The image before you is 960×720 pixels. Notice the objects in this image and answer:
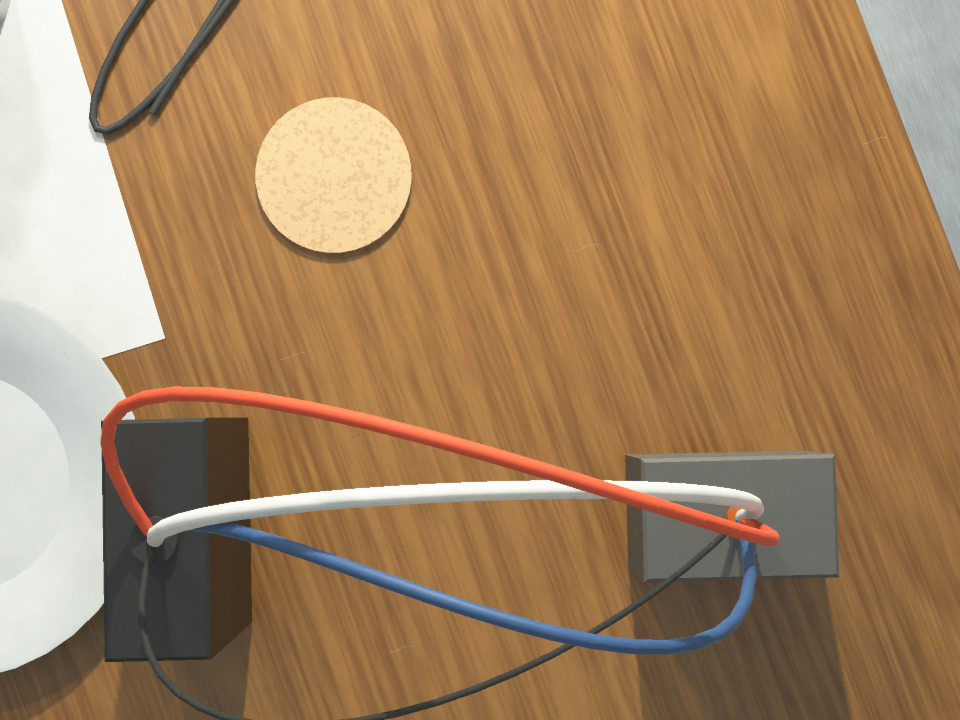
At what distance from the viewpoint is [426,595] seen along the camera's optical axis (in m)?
0.603

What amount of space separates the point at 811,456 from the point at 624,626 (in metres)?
0.164

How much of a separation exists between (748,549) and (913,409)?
19.7 cm

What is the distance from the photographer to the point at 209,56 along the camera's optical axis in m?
0.903

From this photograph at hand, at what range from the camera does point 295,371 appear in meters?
0.896

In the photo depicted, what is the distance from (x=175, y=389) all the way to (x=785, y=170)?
16.65 inches

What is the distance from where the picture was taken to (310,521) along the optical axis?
2.929ft

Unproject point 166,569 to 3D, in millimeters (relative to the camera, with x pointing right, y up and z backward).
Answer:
(-156, -105, -752)

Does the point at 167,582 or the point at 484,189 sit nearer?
the point at 167,582

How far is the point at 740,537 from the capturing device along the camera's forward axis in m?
0.636

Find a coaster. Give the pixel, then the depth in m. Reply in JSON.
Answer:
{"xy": [333, 175], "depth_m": 0.896}

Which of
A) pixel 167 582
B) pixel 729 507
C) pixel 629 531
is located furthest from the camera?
pixel 629 531

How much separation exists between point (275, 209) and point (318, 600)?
23.3 centimetres

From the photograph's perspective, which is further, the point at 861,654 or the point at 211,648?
the point at 861,654

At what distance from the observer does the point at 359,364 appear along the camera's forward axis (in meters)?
0.896

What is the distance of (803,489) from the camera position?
80.3 cm

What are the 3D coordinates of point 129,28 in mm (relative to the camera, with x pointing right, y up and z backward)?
(-209, 198, -899)

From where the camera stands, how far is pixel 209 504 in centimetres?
75.8
